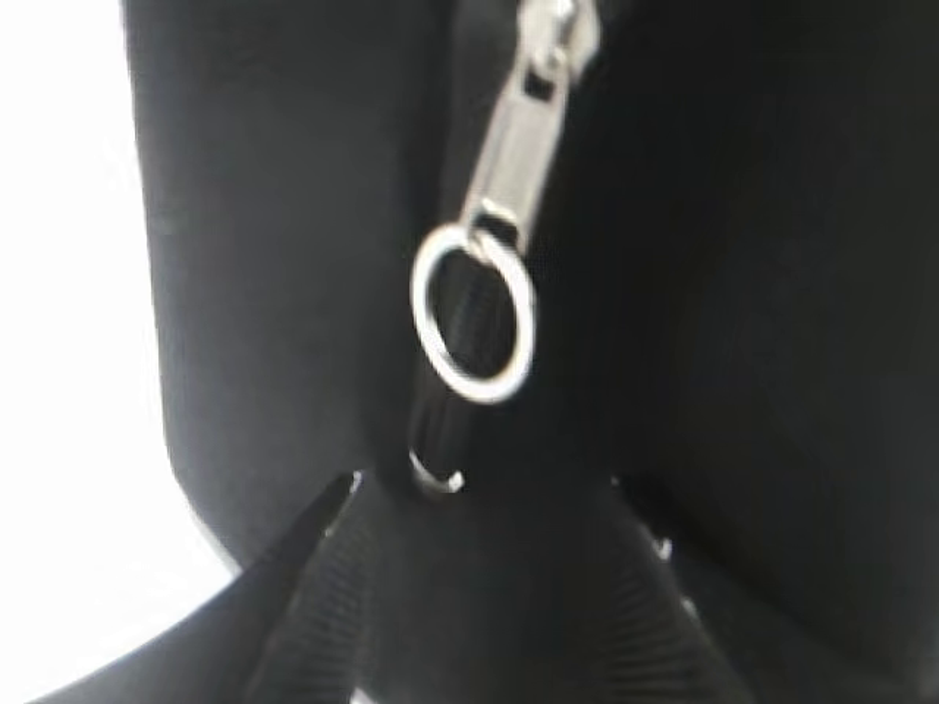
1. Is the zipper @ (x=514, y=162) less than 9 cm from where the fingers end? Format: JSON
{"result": true}
